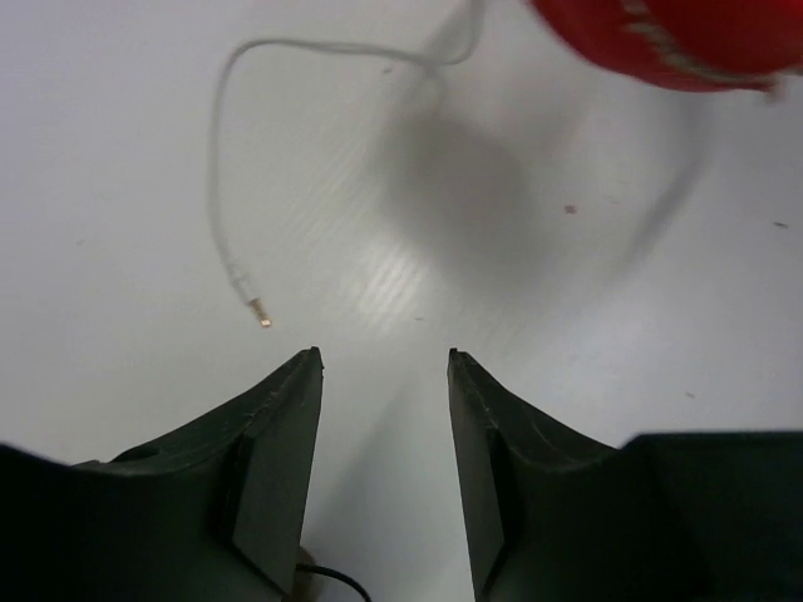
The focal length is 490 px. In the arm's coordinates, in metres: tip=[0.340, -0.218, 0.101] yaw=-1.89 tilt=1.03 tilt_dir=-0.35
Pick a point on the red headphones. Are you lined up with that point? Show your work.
Red headphones: at (679, 44)
Where the gripper would land if lowered vertically: (380, 369)
Offset right in the image ~ 0.063 m
Offset up in the image ~ 0.066 m
Image right, in the arm's axes = (cos(yaw), sin(yaw)) = (cos(-1.89), sin(-1.89)) = (-0.314, -0.949)
Image up, in the arm's axes = (-sin(yaw), cos(yaw)) = (0.949, -0.314)
Move = offset right * image right + offset up * image up = 0.063 * (-0.314, -0.949) + 0.066 * (0.949, -0.314) = (0.043, -0.081) m
Goal = tip + move = (0.340, -0.218) + (0.043, -0.081) = (0.383, -0.299) m
Length of the move = sqrt(0.043**2 + (-0.081)**2) = 0.092 m
Lined up (within 0.02 m)? 0.092 >= 0.02, so no
